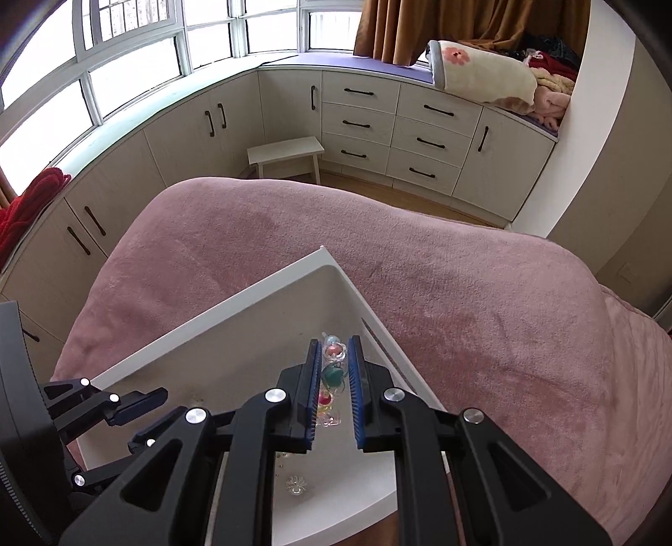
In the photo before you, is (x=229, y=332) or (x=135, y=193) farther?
(x=135, y=193)

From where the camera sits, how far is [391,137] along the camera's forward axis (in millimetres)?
1035

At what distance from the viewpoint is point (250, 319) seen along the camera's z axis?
18.2 cm

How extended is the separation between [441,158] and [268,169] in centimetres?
81.4

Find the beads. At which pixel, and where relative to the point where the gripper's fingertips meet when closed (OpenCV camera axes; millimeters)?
(333, 373), offset (-2, 5, -20)

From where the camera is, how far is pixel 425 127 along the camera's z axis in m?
0.927

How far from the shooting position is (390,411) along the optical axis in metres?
0.073

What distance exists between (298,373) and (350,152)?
1275 mm

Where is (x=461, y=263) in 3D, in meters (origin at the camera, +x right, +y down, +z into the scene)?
(0.149, -0.018, 0.279)

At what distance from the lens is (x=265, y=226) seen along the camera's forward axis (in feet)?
1.012

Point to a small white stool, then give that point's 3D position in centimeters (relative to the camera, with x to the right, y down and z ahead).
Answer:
(285,157), at (-22.5, -55.0, 106.6)

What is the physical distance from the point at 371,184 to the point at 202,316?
1284 mm

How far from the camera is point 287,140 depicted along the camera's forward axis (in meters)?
1.147

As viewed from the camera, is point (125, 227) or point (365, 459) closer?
point (365, 459)

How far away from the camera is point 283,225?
0.309 m

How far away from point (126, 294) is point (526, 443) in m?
0.509

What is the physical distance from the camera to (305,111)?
1058 millimetres

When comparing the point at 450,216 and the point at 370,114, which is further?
the point at 450,216

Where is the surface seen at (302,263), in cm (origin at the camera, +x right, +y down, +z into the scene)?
(-2.4, -1.1, 18.6)
